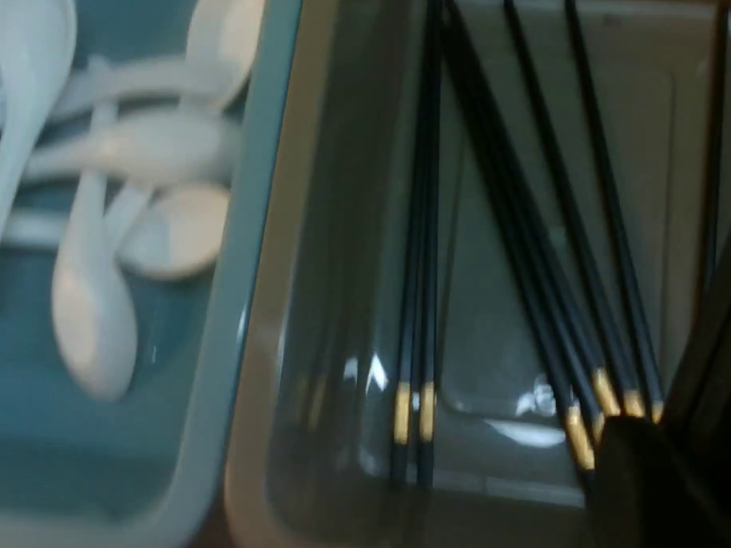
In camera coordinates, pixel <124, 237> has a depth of 34.2 cm.
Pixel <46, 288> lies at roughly 35.3 cm from the camera.
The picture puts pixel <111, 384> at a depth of 32.4 cm.
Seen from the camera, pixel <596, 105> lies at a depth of 35.0 cm.
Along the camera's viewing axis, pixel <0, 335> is 35.1 cm out.
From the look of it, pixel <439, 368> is 32.7 cm from the camera.
